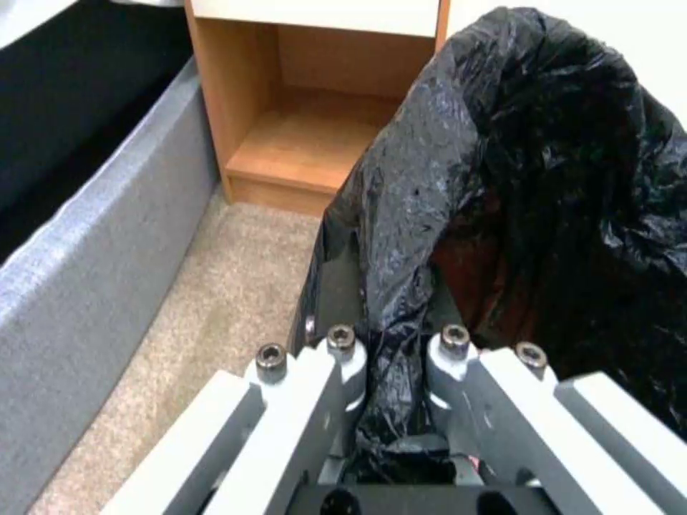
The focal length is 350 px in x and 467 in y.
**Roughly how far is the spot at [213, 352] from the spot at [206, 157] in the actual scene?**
Around 0.298 meters.

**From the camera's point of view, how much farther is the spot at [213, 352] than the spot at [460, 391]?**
Around 0.435 meters.

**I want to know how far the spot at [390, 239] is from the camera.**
Around 0.105 meters.

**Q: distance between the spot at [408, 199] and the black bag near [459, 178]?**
Around 0.018 meters.

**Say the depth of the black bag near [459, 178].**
Around 0.111 meters.

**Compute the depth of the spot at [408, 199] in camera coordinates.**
Around 0.109 meters.

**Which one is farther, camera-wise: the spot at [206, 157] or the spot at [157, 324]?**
The spot at [206, 157].

